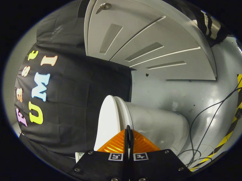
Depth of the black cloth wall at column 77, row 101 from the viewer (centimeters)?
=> 82.3 cm
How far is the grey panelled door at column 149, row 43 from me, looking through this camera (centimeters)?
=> 15.0 cm
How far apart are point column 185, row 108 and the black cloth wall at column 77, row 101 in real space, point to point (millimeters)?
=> 916 mm
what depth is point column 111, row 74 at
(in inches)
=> 39.5 in
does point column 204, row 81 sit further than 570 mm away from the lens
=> no
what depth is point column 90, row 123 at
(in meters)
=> 0.843 m
